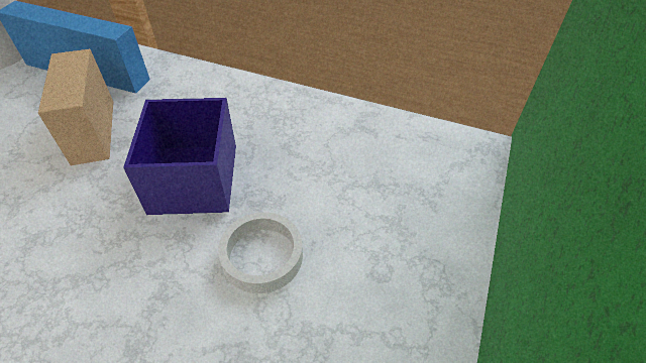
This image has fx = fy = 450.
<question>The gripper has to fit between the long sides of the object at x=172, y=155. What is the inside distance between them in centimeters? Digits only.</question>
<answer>9.4</answer>
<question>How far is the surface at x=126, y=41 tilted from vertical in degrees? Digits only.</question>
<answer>0</answer>
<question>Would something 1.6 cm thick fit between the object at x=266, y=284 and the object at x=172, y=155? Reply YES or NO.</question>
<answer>YES</answer>
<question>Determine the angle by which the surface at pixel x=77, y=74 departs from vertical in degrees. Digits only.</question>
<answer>90</answer>
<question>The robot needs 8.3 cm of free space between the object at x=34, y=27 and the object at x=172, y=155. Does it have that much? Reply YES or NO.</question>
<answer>YES</answer>
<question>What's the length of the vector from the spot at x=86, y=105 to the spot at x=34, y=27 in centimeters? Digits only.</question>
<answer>23.3</answer>
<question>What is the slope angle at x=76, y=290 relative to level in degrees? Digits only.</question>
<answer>0</answer>
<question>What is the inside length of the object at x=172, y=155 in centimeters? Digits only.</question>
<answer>10.9</answer>
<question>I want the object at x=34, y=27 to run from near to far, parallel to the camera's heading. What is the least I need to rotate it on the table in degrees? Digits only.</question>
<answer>71</answer>
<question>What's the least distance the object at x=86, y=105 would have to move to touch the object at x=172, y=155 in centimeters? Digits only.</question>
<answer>7.1</answer>
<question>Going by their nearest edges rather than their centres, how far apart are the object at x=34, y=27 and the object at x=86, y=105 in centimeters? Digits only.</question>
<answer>3.0</answer>
